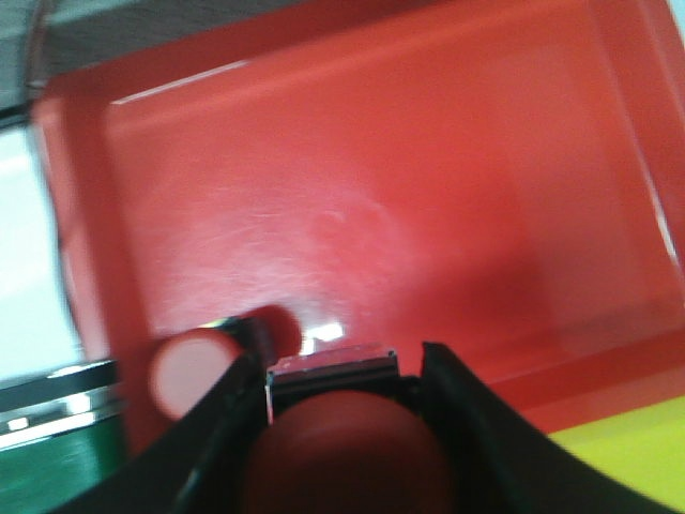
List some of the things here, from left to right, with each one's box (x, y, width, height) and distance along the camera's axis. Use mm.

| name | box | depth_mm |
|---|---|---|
| green container | [0, 361, 126, 153] | 232 |
| red plastic tray | [34, 0, 651, 450] | 291 |
| yellow object | [550, 396, 135, 116] | 273 |

